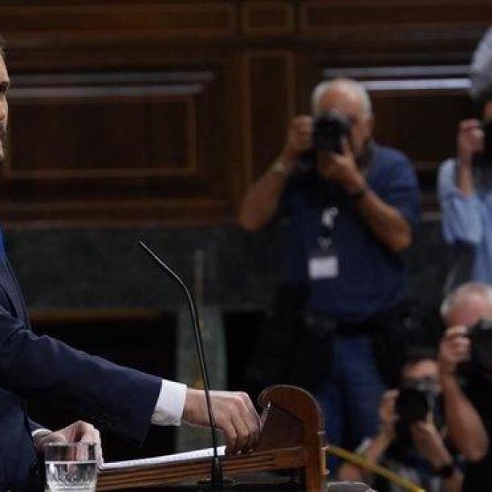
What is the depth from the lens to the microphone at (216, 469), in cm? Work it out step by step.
Edge pixels: (153, 251), (224, 491)
Actual span parallel to the image plane: about 33.4 cm
Span in the image = sqrt((224 - 153)^2 + (491 - 251)^2) = 250 px
Focal length: about 3780 px
Depth = focal length * actual span / span in the image = 3780 * 33.4 / 250 = 505.0 cm
